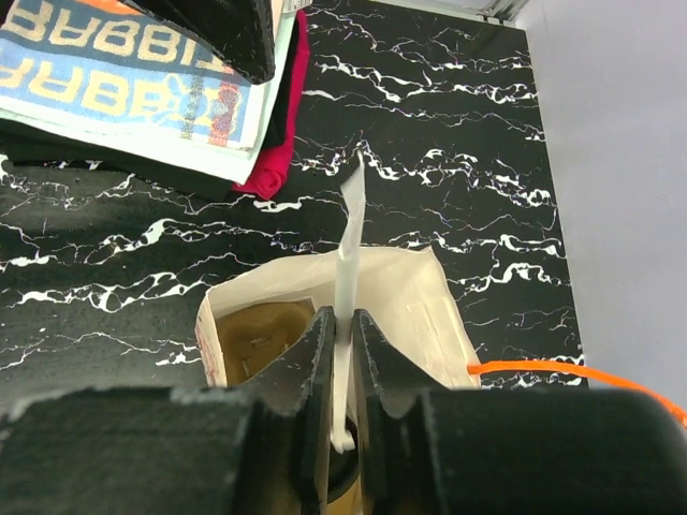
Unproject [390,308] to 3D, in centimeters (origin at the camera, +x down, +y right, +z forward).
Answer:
(2.6, 2.4, 24.0)

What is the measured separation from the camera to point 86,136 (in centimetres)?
37.8

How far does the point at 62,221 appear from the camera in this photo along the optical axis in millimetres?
393

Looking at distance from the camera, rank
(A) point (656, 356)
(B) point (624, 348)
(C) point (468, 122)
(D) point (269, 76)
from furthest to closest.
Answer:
(C) point (468, 122), (B) point (624, 348), (A) point (656, 356), (D) point (269, 76)

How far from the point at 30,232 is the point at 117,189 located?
0.084 metres

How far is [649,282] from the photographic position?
0.476 m

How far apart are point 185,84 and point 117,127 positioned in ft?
0.241

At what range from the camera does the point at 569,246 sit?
58.3 cm

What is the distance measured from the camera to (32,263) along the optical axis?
0.379m

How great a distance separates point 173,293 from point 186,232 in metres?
0.064

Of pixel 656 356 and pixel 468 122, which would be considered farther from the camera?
pixel 468 122

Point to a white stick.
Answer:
[349,252]

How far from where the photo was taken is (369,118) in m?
0.524

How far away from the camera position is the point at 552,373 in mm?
543

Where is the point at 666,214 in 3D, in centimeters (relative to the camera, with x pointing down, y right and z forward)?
(-5.3, 35.0, 45.7)

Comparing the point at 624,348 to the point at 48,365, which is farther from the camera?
the point at 624,348

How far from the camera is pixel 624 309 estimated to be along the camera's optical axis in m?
0.507

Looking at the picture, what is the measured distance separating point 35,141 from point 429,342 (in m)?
0.396
